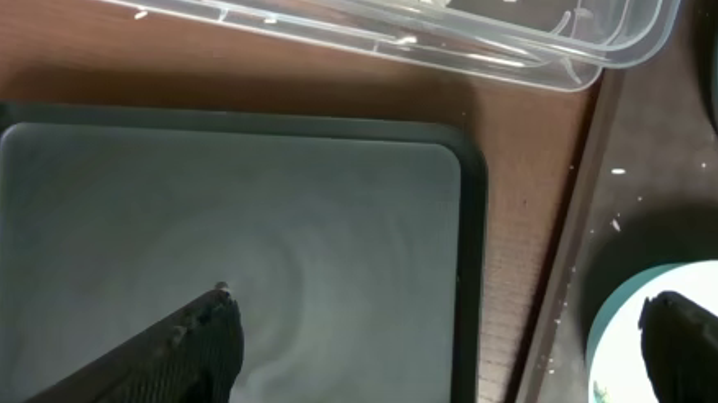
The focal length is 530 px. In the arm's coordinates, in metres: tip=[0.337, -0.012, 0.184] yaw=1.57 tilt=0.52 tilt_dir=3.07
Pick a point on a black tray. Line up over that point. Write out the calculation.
Black tray: at (0, 153)
Spot straight below the gripper: (423, 215)
Gap right in the image ≈ -0.227 m
Gap up in the image ≈ 0.032 m
Image right, in the arm's axes = (cos(yaw), sin(yaw)) = (cos(1.57), sin(1.57)) = (0.001, 1.000)
Image up, in the arm's axes = (-sin(yaw), cos(yaw)) = (-1.000, 0.001)
Move = gap right * image right + gap up * image up = -0.227 * (0.001, 1.000) + 0.032 * (-1.000, 0.001) = (-0.032, -0.227) m
New position = tip + move = (0.337, -0.012) + (-0.032, -0.227) = (0.305, -0.239) m
Length of the move = sqrt((-0.032)^2 + (-0.227)^2) = 0.229 m
Lined up before the move (within 0.02 m)? 0.229 >= 0.02, so no
